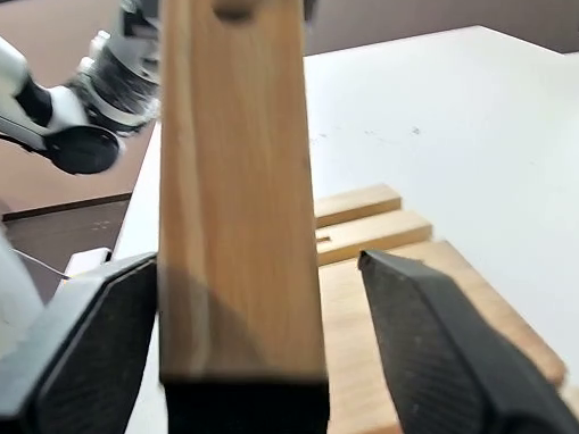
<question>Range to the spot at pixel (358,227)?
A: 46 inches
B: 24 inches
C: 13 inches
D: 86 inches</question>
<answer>C</answer>
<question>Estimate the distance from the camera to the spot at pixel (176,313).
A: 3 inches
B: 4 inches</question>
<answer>A</answer>
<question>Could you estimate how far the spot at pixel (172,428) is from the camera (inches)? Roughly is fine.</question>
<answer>3 inches</answer>
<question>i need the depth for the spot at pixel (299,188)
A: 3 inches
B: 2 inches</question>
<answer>A</answer>
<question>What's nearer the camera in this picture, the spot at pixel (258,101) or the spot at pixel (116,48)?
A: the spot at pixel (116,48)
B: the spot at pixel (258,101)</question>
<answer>B</answer>
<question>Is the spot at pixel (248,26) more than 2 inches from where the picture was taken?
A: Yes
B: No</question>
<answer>A</answer>
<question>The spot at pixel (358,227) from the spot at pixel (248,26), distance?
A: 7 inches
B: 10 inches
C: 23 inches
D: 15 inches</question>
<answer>B</answer>
